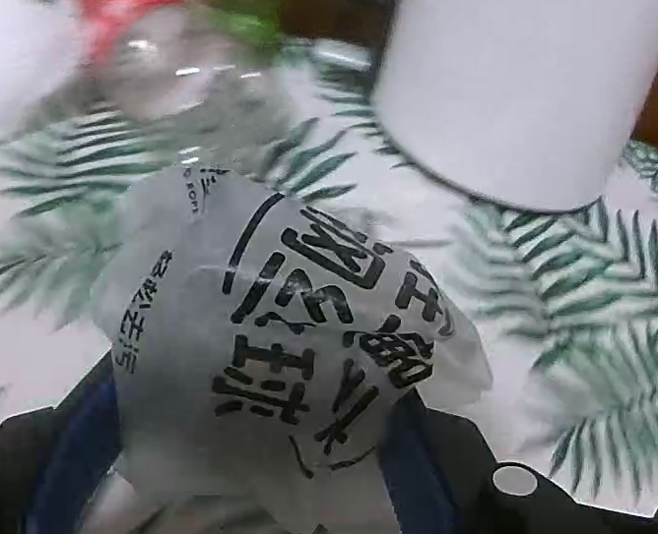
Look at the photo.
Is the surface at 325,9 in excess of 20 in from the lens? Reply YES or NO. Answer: NO
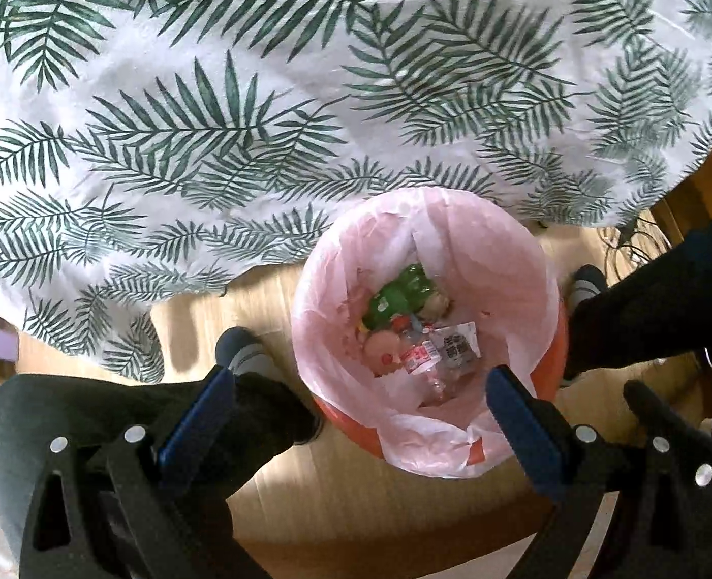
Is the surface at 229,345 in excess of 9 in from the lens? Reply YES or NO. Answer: YES
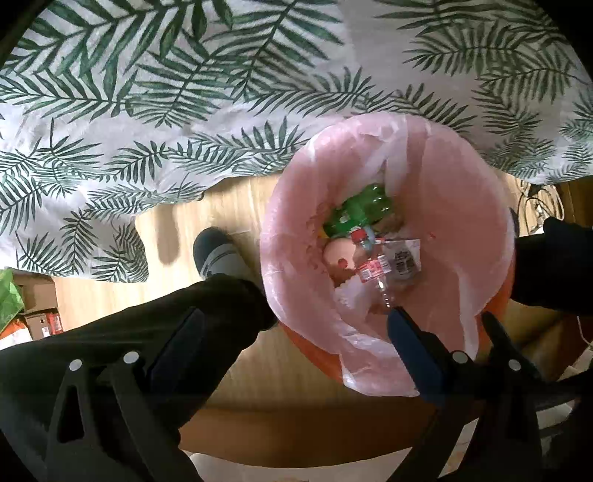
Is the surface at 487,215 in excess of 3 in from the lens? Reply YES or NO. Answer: YES
